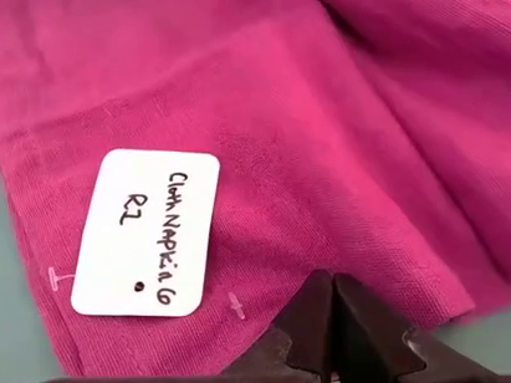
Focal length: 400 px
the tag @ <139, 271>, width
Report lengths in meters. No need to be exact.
Approx. 0.04 m
